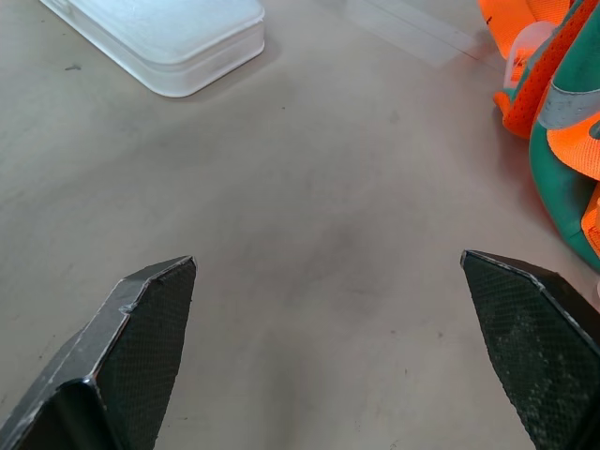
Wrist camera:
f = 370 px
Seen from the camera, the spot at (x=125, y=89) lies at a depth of 20.1 cm.
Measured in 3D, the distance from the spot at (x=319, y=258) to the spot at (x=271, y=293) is 2.6 cm.
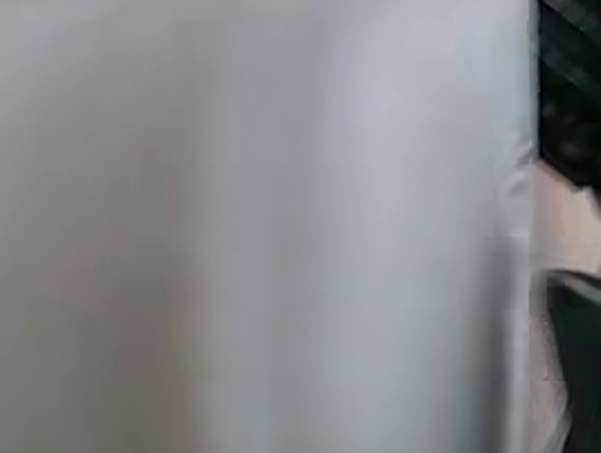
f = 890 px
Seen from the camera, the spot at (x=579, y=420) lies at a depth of 8.7 cm.
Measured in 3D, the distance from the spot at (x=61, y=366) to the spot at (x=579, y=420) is 5.0 cm.
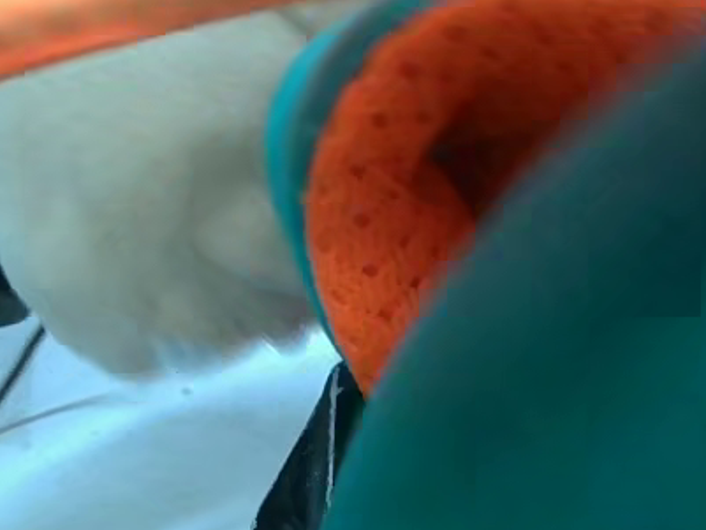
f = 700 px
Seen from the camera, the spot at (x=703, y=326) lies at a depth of 4.5 cm.
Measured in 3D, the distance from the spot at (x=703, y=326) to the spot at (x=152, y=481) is 32.4 cm.
